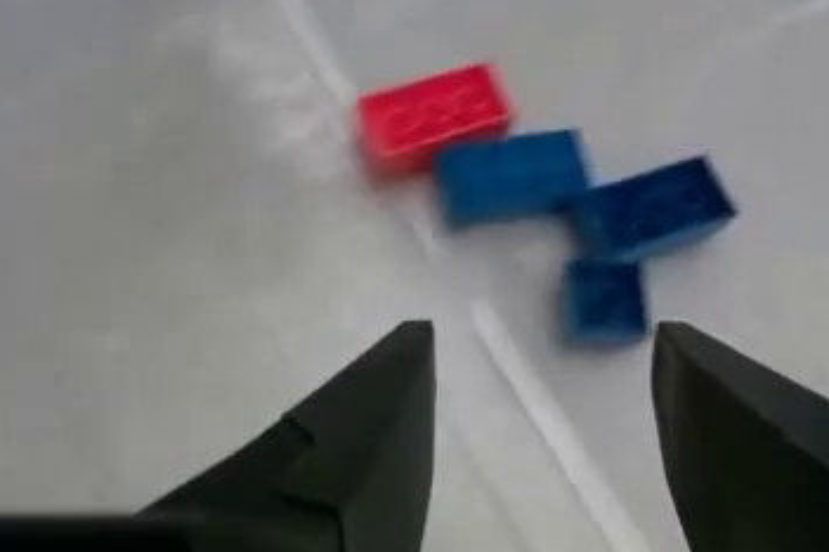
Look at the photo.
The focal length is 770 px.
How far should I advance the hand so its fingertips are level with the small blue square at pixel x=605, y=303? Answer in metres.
approx. 0.178 metres
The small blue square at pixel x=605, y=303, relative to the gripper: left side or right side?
right
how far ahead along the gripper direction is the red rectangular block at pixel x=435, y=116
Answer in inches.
approx. 9.3 inches
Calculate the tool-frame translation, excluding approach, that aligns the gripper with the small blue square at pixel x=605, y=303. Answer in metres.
right: 0.043 metres; down: 0.077 metres
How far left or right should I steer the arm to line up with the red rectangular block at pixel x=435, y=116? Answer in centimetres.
left: 2.5 centimetres
